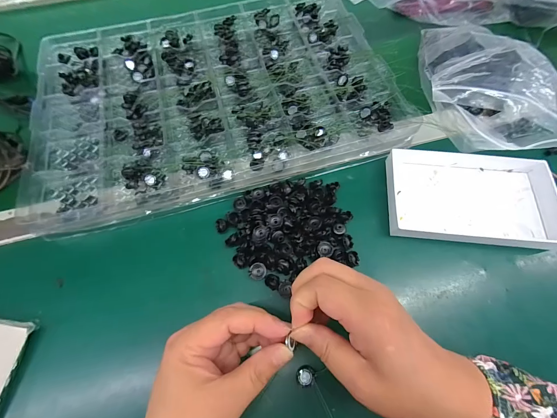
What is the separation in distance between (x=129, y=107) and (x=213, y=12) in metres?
0.21

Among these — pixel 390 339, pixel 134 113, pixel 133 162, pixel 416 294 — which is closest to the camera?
pixel 390 339

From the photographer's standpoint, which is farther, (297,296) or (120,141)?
(120,141)

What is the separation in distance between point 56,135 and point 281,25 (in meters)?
0.34

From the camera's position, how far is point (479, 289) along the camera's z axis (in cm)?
27.8

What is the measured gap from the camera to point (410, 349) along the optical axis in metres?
0.16

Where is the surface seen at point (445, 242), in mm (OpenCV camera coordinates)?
(183, 36, 295)

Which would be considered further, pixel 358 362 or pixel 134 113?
pixel 134 113

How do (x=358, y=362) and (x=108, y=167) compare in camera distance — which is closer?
(x=358, y=362)

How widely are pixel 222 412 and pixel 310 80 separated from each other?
371mm

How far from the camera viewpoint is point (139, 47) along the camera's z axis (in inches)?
15.84

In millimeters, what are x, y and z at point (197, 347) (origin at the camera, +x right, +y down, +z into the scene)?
(-50, 87, 180)

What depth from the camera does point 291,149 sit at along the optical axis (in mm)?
332

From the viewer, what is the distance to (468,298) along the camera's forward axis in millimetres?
277

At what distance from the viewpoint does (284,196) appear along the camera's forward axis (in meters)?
0.32

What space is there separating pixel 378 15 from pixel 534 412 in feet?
1.88

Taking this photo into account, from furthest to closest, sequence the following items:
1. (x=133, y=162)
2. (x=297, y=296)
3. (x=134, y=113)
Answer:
(x=134, y=113) → (x=133, y=162) → (x=297, y=296)

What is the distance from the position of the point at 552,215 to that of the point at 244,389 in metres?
0.35

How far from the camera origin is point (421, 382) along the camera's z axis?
15.7cm

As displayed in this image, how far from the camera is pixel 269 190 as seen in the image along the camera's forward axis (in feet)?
1.03

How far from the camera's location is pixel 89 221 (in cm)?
30.9

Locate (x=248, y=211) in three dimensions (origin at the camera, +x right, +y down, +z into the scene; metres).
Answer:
(-0.032, 0.002, 0.310)
